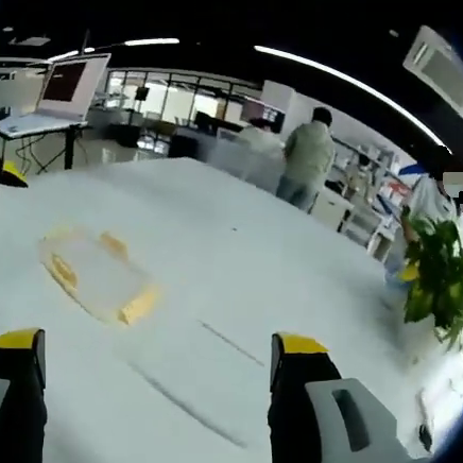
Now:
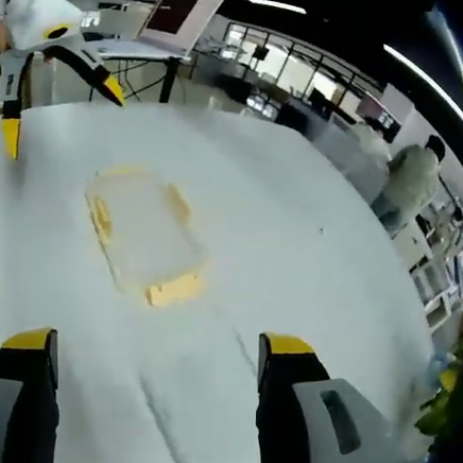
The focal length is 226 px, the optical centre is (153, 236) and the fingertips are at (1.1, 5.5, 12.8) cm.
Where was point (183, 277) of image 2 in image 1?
[142, 296]
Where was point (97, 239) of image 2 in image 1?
[63, 291]
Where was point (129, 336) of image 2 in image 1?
[121, 352]
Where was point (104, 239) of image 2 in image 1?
[71, 288]
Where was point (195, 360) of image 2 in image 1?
[177, 349]
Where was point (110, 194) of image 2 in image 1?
[64, 251]
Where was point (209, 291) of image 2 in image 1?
[166, 301]
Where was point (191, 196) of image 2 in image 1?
[123, 236]
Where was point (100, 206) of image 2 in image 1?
[59, 262]
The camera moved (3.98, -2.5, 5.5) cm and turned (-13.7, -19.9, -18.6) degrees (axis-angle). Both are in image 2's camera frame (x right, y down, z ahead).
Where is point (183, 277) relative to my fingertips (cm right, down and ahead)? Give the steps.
Same point in image 1: (142, 296)
Lens distortion: small
Without the rotation = (142, 296) rotated by (13.7, 19.9, 18.6) degrees = (210, 248)
Parallax in y = 248 - 277 = -29 px
Pixels from centre = 248 - 236 = 12 px
Depth = (focal length * move down - pixels from centre * move ahead) / parallax = (226 * (-2.5) - 12 * 5.5) / (-29) = (-565 - 66) / (-29) = -631 / (-29) = 21.8 cm
Right of the camera = (x - centre x) * depth / focal length = (183 - 153) * 21.8 / 226 = 2.9 cm
Down from the camera = (y - centre y) * depth / focal length = (277 - 236) * 21.8 / 226 = 4.0 cm
From the fingertips = (right, down, depth) - fingertips = (2.9, 4.0, 21.8) - (1.1, 5.5, 12.8) = (1.8, -1.5, 9.0) cm
If I closed now, would that point be between the fingertips? no
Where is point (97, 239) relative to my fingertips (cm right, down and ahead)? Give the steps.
Same point in image 1: (63, 291)
Lens distortion: too large to triangulate
Estimated depth: about 24.3 cm
Right of the camera: about -6.3 cm
Down from the camera: about 0.3 cm
From the fingertips = (right, down, depth) - fingertips = (-6.3, 0.3, 24.3) - (1.1, 5.5, 12.8) = (-7.4, -5.2, 11.5) cm
If I closed now, would that point be between the fingertips? no
